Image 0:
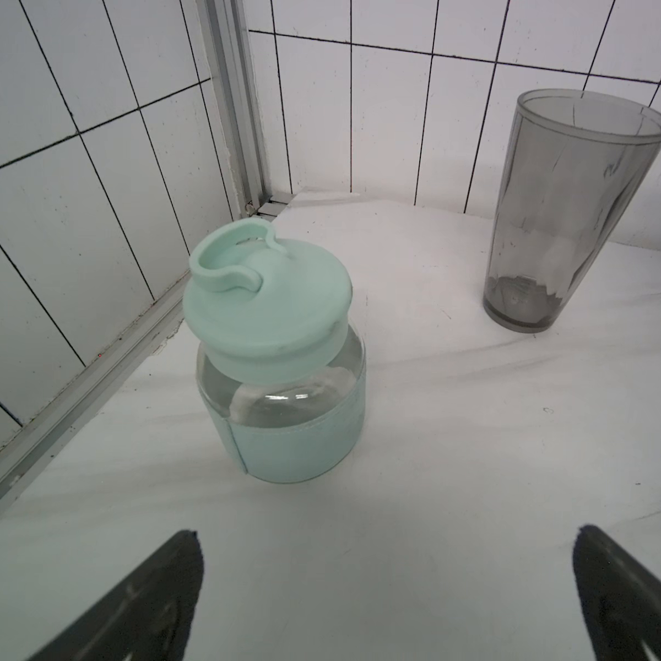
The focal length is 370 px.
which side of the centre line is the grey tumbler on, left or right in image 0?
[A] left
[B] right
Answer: B
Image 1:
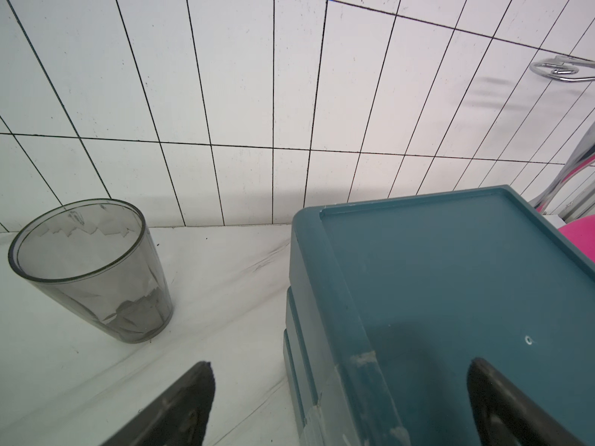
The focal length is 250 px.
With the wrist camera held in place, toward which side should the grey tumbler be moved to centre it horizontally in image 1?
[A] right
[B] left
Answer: A
